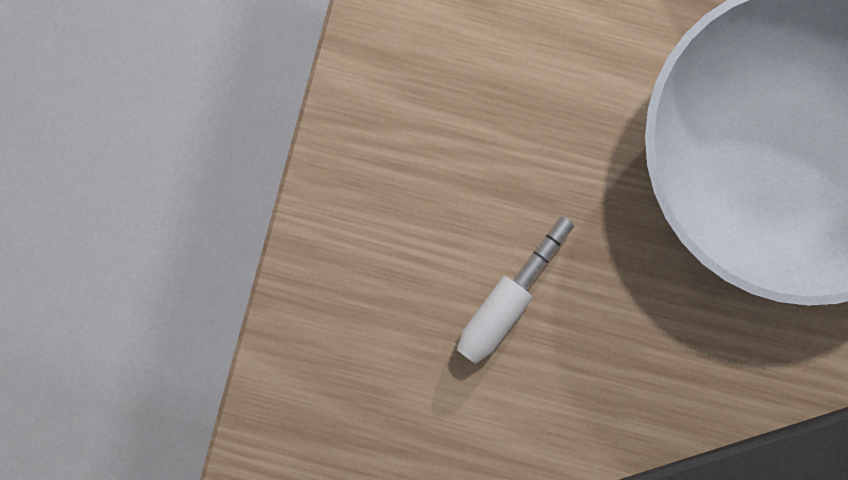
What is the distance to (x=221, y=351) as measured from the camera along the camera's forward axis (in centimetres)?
113.9

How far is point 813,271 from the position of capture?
0.340 m

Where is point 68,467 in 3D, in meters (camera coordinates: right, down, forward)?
(-0.410, 0.262, 1.132)

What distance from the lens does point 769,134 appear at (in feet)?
1.167

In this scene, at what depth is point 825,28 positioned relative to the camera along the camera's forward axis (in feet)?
1.131

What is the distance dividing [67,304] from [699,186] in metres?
0.947

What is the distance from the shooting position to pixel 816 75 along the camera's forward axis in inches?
13.99

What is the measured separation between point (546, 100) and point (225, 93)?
0.852 metres

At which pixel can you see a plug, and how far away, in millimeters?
[509, 298], 344 millimeters

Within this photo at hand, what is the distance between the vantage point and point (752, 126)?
35.6 centimetres

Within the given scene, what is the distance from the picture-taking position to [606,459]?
1.159 ft

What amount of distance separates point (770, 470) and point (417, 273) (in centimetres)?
14.2

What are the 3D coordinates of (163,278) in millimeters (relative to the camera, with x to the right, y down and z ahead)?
(-304, 45, 1144)

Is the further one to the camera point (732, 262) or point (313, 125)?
point (313, 125)

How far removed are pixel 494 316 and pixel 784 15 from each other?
14.6cm

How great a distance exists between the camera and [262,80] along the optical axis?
3.796 feet
